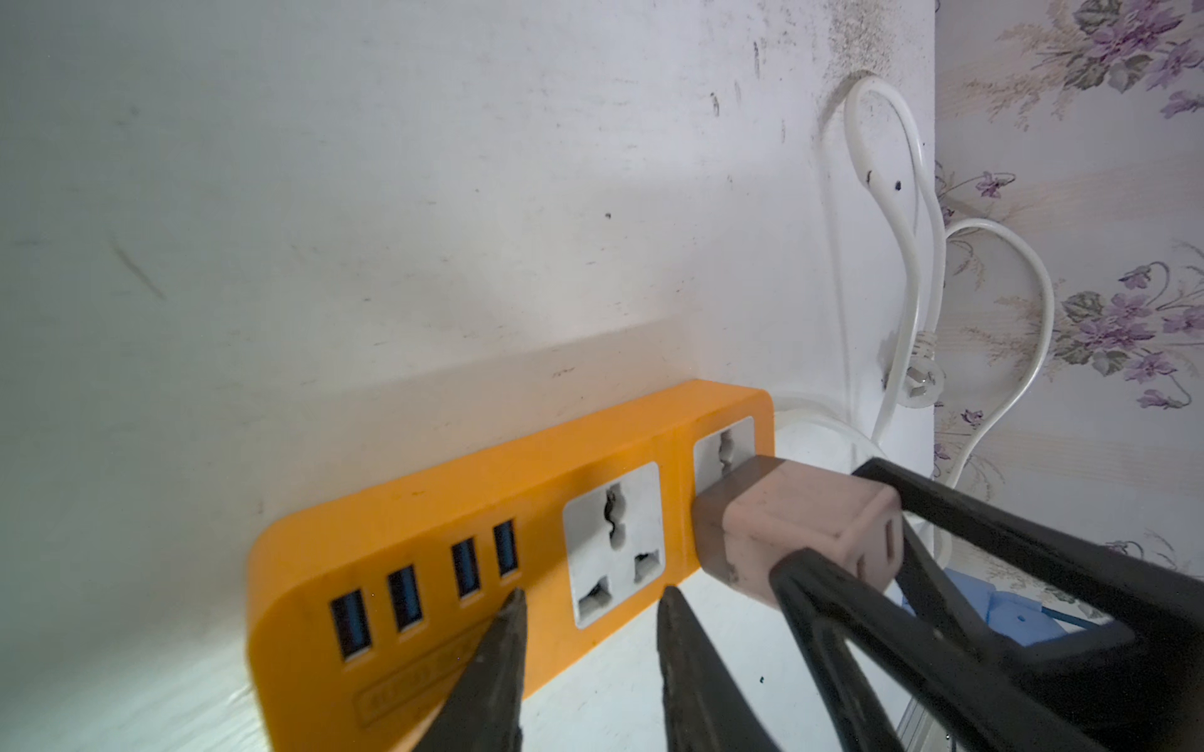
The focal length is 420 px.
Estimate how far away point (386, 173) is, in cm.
10.2
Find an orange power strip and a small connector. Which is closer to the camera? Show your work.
Orange power strip: pixel (386, 573), depth ~ 8.0 cm
Small connector: pixel (775, 507), depth ~ 12.2 cm
Comparison: 8.0 < 12.2
Closer to the camera: orange power strip
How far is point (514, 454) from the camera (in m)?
0.117
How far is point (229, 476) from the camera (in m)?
0.089
